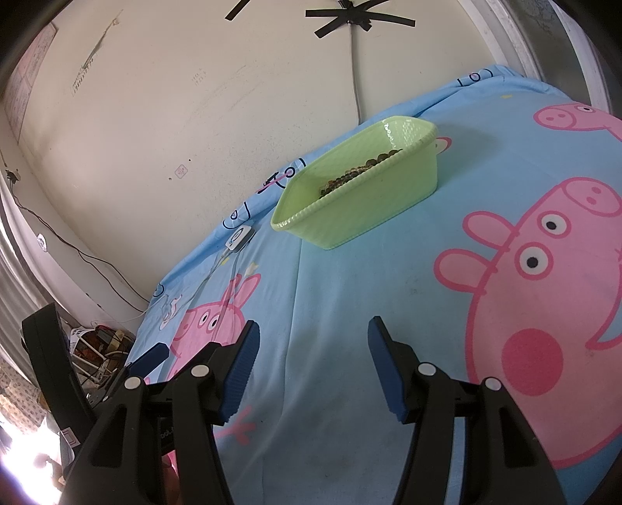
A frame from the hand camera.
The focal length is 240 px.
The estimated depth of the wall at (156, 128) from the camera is 39 cm.
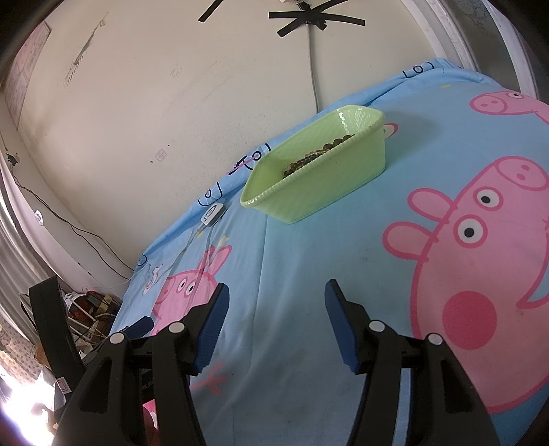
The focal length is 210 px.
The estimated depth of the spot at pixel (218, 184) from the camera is 49 cm.
